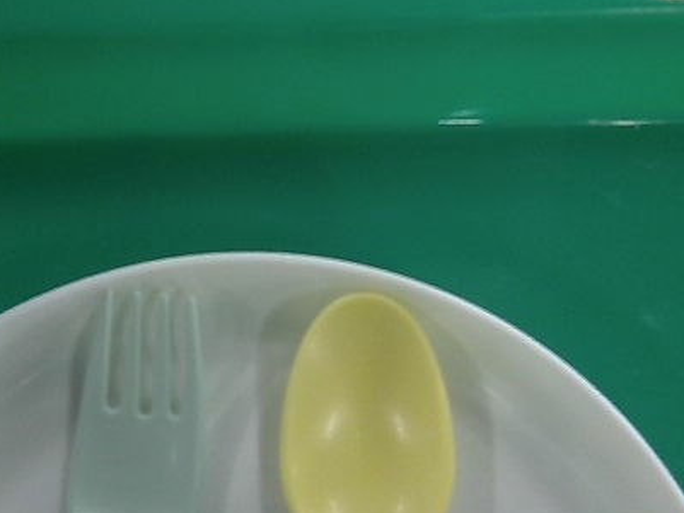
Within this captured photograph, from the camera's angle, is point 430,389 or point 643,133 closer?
point 430,389

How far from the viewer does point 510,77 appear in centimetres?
16.6

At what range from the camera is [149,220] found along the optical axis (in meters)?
0.168

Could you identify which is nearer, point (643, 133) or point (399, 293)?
point (399, 293)

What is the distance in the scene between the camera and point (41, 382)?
15.2cm

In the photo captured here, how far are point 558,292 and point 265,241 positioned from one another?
0.210 ft

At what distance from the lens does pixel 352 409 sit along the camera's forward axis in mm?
154

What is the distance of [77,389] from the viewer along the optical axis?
0.505ft

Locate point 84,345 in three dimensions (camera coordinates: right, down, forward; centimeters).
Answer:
(-5.0, 1.7, 15.3)

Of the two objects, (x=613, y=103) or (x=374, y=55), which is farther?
(x=613, y=103)

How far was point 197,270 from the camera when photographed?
15.0 cm

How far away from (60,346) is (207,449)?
0.035 meters

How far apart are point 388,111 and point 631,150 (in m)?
0.055

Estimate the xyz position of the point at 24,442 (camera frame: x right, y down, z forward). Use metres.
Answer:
(-0.063, 0.037, 0.152)

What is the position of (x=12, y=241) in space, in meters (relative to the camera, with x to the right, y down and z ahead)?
(-0.069, -0.003, 0.165)

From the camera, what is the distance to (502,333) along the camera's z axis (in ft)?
0.512

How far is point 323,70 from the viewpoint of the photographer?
15.9 cm

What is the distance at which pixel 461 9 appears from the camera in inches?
5.81

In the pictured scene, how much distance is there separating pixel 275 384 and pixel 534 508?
0.059m

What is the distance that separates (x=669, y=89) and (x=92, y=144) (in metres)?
0.123

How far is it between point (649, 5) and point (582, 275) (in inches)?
2.17
